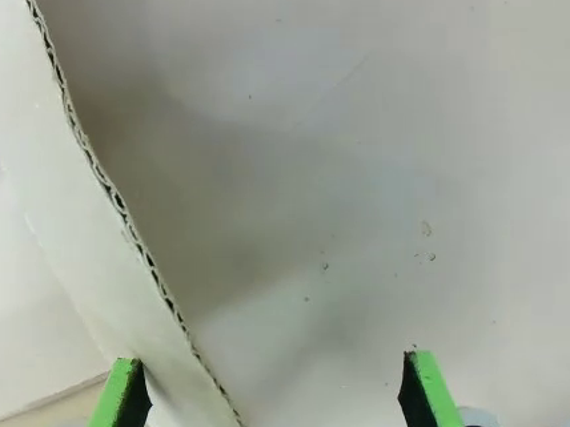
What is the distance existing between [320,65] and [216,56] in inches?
2.56

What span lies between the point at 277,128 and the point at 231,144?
31 millimetres

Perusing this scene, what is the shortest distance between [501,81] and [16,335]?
1.268ft

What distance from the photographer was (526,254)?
35.3 cm

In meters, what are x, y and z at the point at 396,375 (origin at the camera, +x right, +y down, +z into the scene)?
(0.087, 0.125, 0.352)

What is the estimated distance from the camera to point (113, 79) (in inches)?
10.68

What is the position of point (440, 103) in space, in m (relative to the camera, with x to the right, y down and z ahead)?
(0.107, -0.076, 0.314)

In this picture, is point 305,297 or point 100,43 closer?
point 100,43

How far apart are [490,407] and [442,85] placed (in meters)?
0.28

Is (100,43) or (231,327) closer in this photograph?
(100,43)

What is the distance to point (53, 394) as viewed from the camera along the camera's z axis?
0.976 ft

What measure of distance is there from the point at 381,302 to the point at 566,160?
19.3 centimetres

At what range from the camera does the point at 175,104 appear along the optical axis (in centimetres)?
28.2

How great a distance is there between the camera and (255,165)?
0.981ft

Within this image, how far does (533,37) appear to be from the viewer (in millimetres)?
319

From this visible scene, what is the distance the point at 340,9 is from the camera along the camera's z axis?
289 millimetres

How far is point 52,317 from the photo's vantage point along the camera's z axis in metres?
0.29

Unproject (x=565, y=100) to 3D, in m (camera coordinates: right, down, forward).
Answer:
(0.225, -0.092, 0.334)

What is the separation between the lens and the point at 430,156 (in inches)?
12.61

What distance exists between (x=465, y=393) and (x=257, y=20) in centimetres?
33.2
